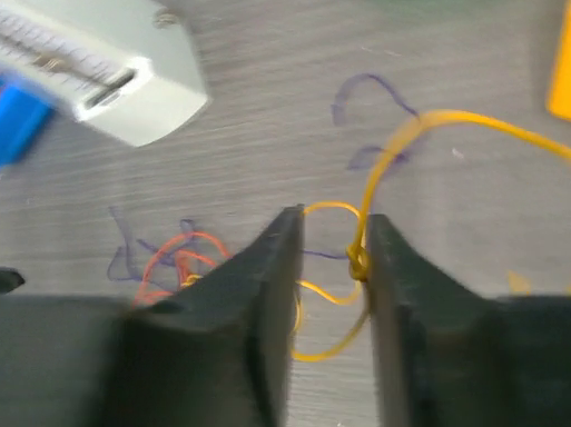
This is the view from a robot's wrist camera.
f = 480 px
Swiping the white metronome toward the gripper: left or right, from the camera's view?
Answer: Right
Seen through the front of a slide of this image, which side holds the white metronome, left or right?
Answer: Left
